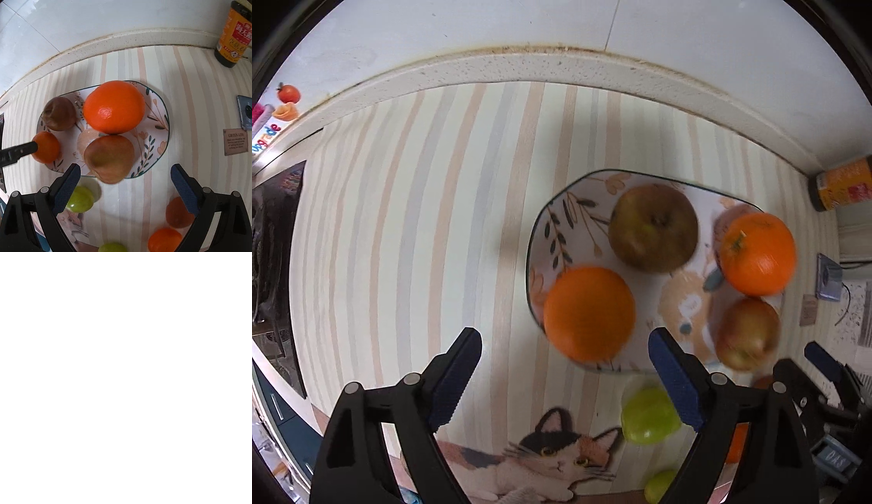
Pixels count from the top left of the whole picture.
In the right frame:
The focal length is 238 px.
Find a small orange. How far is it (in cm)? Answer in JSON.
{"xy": [589, 313], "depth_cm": 13.2}
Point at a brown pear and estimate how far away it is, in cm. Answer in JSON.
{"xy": [653, 227], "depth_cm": 13.5}
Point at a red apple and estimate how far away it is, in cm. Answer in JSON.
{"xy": [748, 334], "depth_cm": 14.5}
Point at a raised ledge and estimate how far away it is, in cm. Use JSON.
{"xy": [524, 66], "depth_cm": 17.5}
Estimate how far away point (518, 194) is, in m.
0.194
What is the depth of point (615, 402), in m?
0.193
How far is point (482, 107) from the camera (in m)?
0.195
